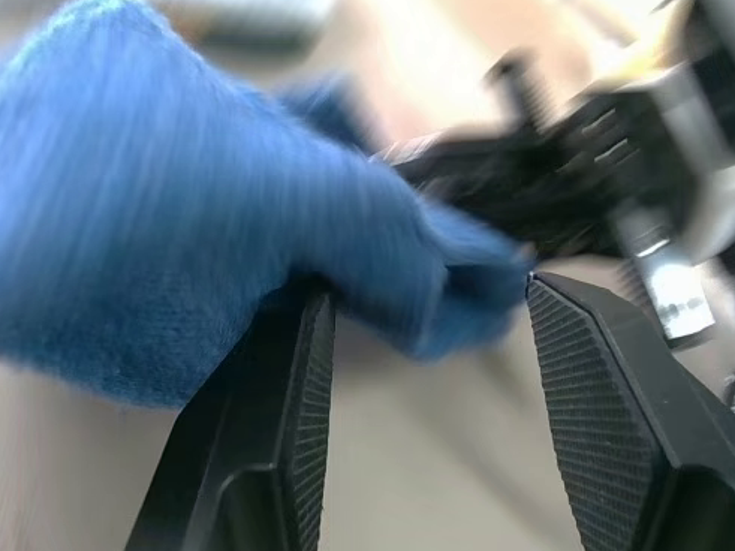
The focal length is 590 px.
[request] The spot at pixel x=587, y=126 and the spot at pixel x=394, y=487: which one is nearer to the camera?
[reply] Should be the spot at pixel x=394, y=487.
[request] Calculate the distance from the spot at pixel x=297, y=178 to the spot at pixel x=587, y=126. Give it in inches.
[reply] Around 3.9 inches.
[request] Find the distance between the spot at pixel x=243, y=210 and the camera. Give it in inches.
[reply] 2.9 inches, roughly.
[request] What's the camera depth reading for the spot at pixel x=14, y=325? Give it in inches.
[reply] Depth: 2.6 inches.
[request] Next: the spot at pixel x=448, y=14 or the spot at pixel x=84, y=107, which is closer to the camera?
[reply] It looks like the spot at pixel x=84, y=107 is nearer.
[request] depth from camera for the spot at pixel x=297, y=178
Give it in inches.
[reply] Roughly 3.1 inches from the viewpoint.
